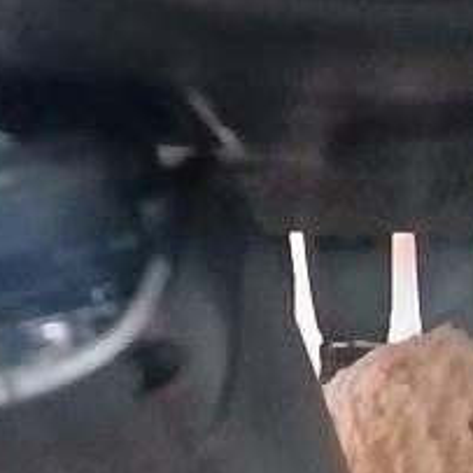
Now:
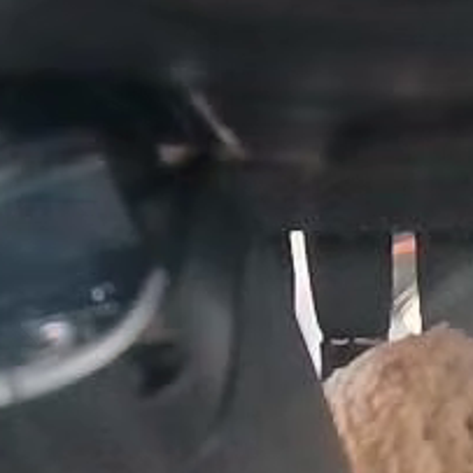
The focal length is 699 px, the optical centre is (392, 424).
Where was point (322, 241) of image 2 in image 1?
on the gripper
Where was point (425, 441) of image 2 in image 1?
moved
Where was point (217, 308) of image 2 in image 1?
on the gripper
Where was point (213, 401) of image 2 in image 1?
on the gripper
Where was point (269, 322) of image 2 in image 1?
on the gripper
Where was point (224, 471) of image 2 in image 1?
on the gripper
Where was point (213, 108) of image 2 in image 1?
on the gripper
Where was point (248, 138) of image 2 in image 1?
on the gripper
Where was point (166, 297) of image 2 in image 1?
on the gripper
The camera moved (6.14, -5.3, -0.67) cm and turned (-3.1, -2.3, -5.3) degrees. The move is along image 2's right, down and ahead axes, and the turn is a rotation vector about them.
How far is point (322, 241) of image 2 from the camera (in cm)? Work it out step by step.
Match in image 1: it moves with the camera, so can't triangulate
Depth: about 11.3 cm
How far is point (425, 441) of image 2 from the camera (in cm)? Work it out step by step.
Match in image 1: it moved, so can't triangulate
Depth: about 9.4 cm
